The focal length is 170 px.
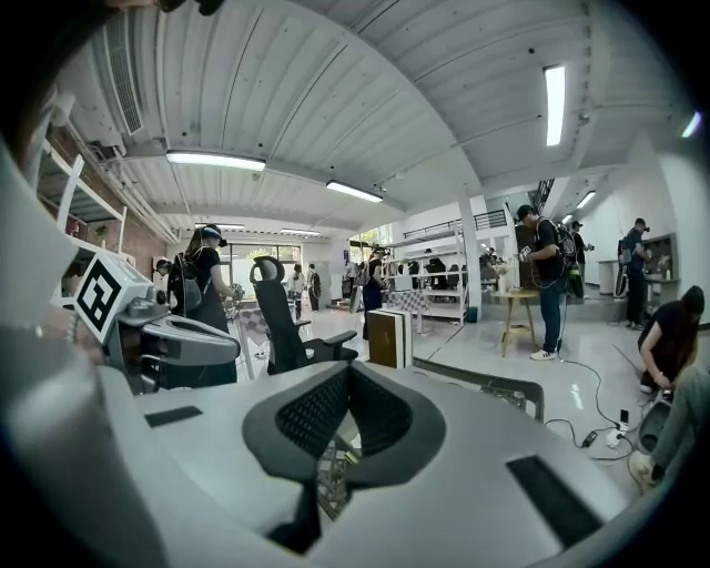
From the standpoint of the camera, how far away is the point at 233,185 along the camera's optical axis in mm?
2499

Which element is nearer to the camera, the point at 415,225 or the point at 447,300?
the point at 447,300

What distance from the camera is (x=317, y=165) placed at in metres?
2.384

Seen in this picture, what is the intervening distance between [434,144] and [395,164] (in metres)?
0.718

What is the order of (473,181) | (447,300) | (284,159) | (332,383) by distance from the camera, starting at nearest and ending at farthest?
(332,383)
(284,159)
(473,181)
(447,300)

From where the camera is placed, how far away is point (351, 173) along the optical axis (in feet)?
8.765

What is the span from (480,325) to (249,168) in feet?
14.479

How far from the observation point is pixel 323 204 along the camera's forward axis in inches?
146.49

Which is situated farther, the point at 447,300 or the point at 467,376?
the point at 447,300

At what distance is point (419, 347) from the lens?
219.5 cm

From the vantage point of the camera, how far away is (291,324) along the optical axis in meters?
0.858

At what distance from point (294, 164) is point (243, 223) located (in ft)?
8.183

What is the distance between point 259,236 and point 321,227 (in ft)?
6.160

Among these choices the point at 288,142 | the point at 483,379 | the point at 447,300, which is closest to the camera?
the point at 483,379

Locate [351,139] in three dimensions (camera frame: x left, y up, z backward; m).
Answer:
(0.028, 1.914, -1.868)

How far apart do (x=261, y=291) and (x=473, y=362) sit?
220.0 cm

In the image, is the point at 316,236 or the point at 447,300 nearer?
the point at 447,300

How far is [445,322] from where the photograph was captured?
312.9cm

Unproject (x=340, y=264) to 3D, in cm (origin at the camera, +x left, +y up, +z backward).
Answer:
(39.2, 47.4, -492.9)

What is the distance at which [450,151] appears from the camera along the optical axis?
192.1 cm

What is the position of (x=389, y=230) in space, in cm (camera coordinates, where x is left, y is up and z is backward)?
(-109.7, 150.4, -481.3)

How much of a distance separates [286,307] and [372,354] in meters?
0.484

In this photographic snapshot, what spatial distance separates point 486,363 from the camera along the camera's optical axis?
1467 millimetres
